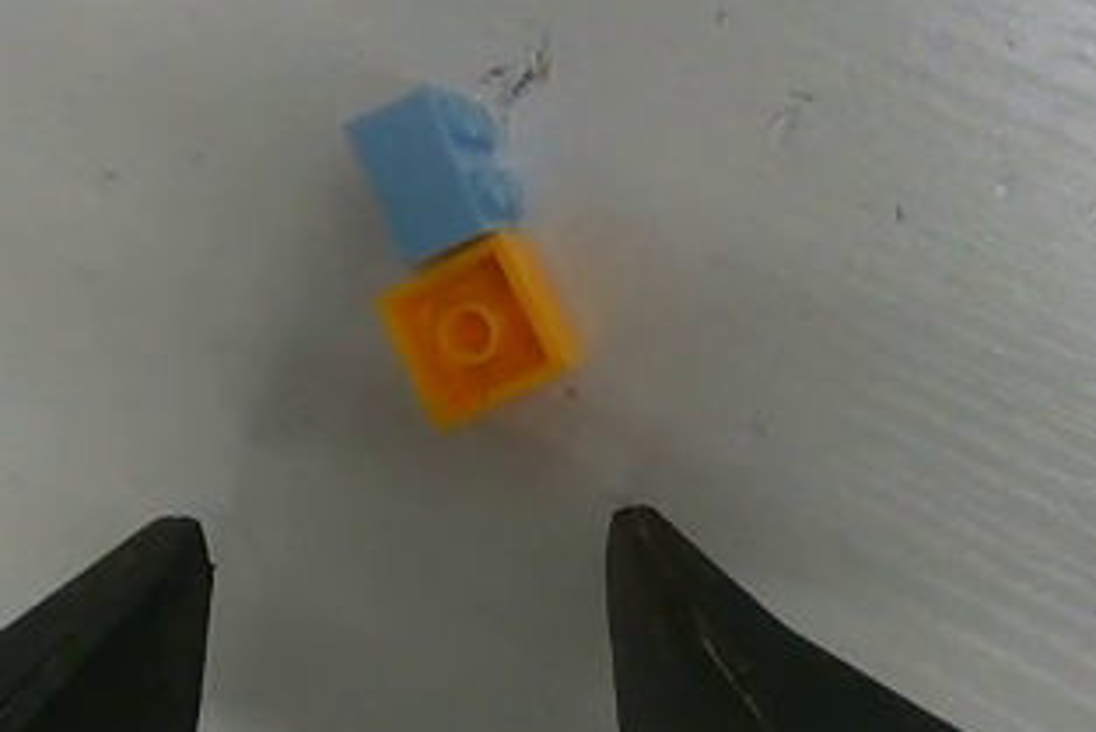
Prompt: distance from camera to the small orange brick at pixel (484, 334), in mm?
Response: 144 mm

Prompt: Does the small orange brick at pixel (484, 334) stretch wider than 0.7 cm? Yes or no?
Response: Yes

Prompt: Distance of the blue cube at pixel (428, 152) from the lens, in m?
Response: 0.14 m

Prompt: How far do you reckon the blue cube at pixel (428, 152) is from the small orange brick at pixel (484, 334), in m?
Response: 0.02 m

